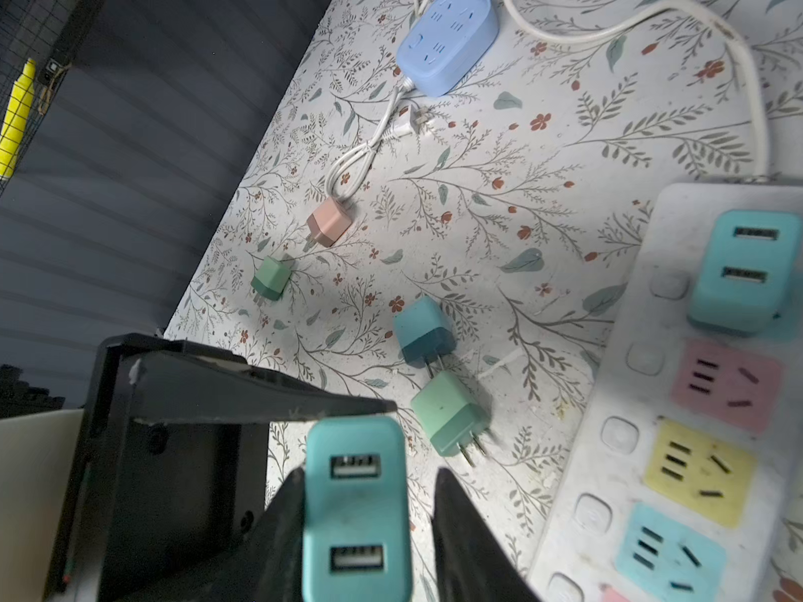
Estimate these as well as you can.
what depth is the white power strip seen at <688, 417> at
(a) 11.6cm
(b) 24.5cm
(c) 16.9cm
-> (c)
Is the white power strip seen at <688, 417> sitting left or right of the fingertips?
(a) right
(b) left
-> (a)
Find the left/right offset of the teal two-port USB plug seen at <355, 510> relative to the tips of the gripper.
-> 0.3cm left
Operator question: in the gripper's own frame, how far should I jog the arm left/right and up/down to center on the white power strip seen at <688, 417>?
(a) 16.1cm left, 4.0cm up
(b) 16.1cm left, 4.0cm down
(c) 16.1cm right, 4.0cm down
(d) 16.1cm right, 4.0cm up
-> (c)
